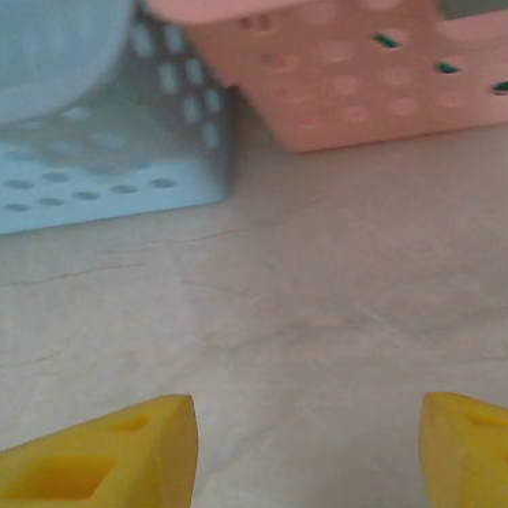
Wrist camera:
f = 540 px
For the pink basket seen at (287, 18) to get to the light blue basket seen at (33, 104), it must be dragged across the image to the left.
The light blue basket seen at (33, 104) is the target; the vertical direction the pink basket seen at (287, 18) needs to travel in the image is down.
